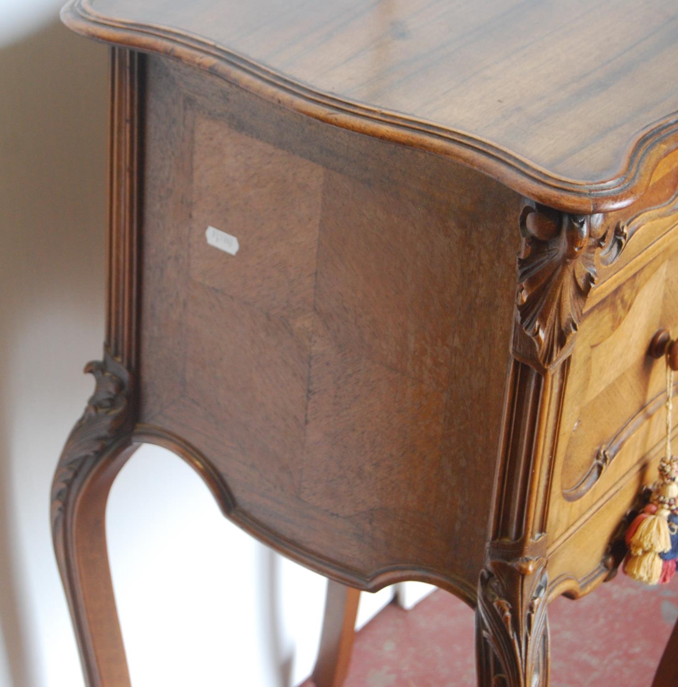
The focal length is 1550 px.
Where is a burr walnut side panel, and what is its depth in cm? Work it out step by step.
Pixel: (325, 329)
Opposite edges: (168, 61), (465, 597)
Size in pixels = √((465 − 168)² + (597 − 61)²) = 613 px
Actual size ≈ 37.2 cm
Distance from the camera = focal length × actual size ÷ size in pixels = 1550 × 37.2 ÷ 613 = 94.1 cm
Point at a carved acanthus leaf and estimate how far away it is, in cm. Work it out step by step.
Pixel: (90, 432)
Opposite edges: (53, 528), (116, 374)
Size in pixels = √((116 − 53)² + (528 − 374)²) = 166 px
Actual size ≈ 11.3 cm
Distance from the camera = focal length × actual size ÷ size in pixels = 1550 × 11.3 ÷ 166 = 105.5 cm
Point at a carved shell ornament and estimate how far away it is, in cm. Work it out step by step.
Pixel: (556, 276)
Opposite edges: (546, 367), (562, 213)
Size in pixels = √((562 − 546)² + (367 − 213)²) = 155 px
Actual size ≈ 8.0 cm
Distance from the camera = focal length × actual size ÷ size in pixels = 1550 × 8.0 ÷ 155 = 80.0 cm
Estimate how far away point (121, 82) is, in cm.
96.8
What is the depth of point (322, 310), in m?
0.937
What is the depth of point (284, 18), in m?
0.916
